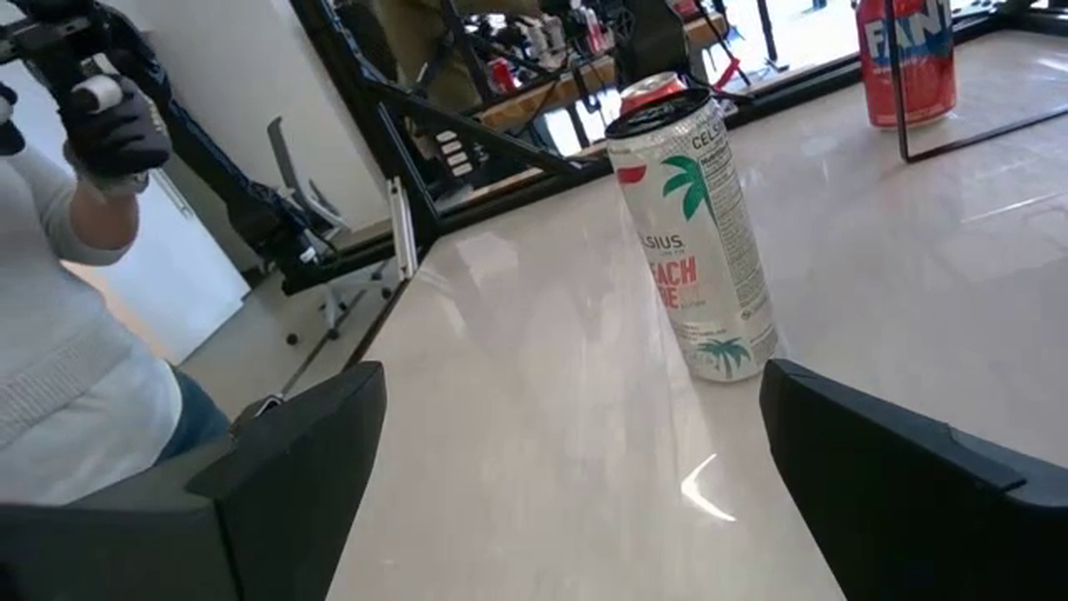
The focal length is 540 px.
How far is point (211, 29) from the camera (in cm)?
342.5
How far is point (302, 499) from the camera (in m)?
0.08
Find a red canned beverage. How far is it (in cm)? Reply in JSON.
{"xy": [921, 85], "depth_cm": 48.1}
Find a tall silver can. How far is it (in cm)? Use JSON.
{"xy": [670, 149], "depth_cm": 25.1}
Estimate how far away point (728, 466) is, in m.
0.28
